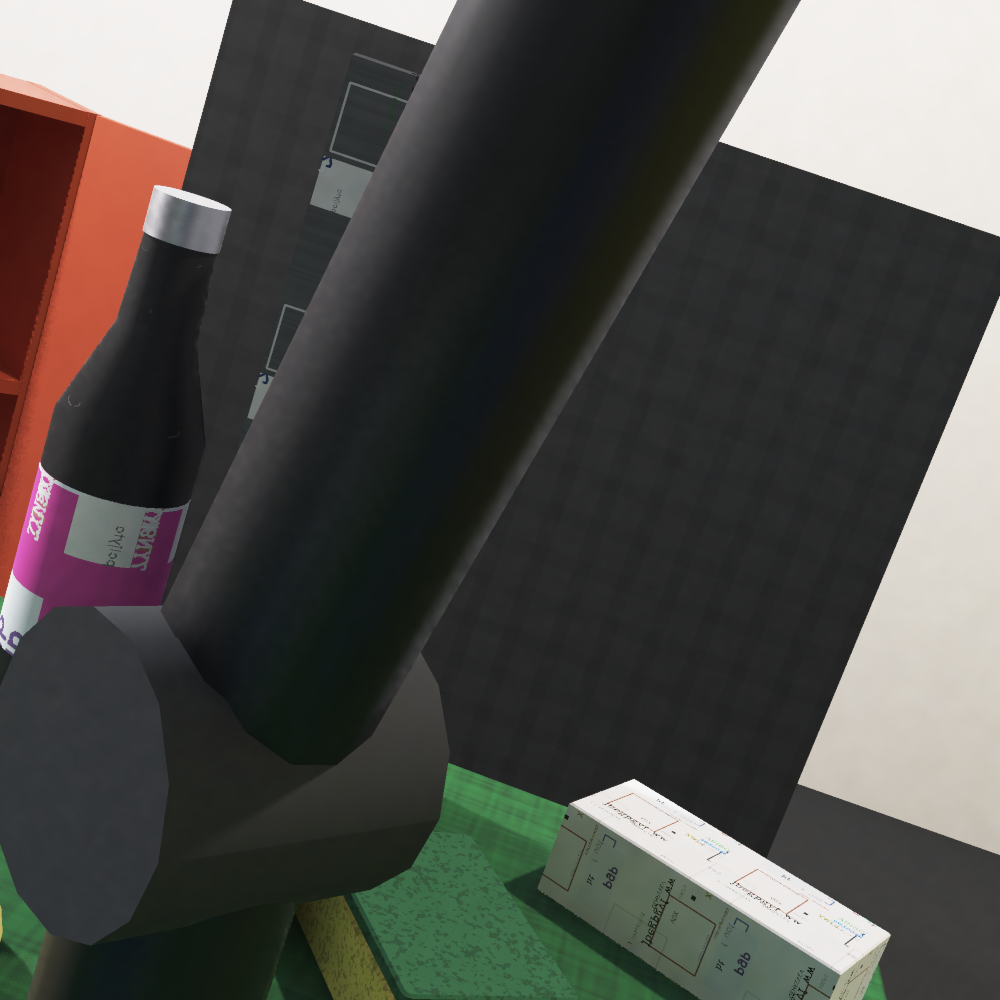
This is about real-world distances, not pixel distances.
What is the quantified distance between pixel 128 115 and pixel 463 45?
2.730 meters

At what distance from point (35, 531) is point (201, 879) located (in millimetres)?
295

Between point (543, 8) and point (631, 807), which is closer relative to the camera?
point (543, 8)

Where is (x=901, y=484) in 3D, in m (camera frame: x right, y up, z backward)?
(0.270, 0.010, -0.985)

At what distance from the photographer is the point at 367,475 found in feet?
0.935

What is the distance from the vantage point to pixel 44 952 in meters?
0.351

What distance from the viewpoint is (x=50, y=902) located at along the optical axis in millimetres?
322

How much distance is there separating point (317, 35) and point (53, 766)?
29.59 inches

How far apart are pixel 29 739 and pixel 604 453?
706 mm

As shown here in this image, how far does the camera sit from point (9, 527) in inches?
64.85

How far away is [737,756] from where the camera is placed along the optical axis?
1041 millimetres

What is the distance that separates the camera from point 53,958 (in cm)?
34.3

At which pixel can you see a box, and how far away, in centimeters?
(704, 904), 57.6 centimeters

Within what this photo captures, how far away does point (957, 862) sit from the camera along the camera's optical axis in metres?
2.846

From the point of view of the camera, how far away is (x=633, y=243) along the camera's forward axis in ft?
0.896

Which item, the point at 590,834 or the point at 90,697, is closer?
the point at 90,697

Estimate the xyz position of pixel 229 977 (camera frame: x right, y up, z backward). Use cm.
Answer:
(-6.2, -11.0, -33.8)

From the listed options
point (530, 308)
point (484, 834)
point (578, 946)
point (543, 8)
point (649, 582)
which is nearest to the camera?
point (543, 8)
